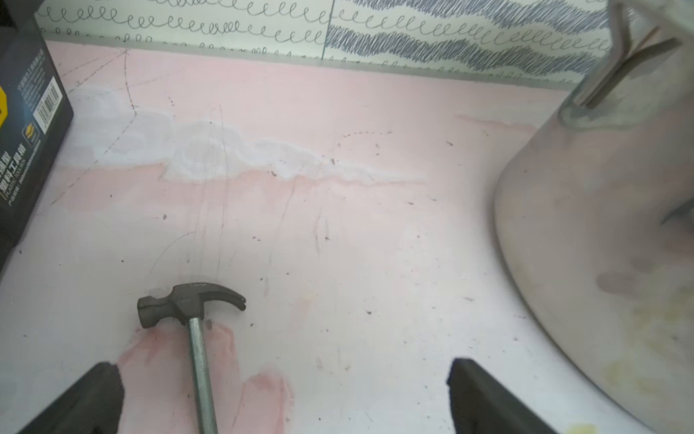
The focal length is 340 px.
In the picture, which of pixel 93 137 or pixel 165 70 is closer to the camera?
pixel 93 137

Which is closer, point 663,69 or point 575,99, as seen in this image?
point 663,69

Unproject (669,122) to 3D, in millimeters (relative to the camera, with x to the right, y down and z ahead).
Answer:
(148, -43, 189)

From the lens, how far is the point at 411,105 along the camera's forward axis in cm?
38.8

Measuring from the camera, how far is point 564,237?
0.244 metres

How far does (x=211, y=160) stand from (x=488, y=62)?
1.250 feet

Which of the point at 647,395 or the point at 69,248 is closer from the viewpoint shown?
the point at 69,248

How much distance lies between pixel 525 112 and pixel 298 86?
26.2 cm

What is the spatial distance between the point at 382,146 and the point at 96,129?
266 millimetres

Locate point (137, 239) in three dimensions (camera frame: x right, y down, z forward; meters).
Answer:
(-0.152, 0.016, 0.228)

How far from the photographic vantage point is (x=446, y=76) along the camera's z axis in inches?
18.27

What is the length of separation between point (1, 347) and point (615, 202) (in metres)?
0.353

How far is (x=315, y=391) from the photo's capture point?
0.215m

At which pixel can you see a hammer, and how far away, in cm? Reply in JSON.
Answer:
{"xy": [196, 364], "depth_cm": 19.1}

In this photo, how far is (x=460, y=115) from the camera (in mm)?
397

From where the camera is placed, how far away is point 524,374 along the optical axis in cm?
25.7

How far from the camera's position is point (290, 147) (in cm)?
31.2

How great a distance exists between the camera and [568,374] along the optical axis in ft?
0.874
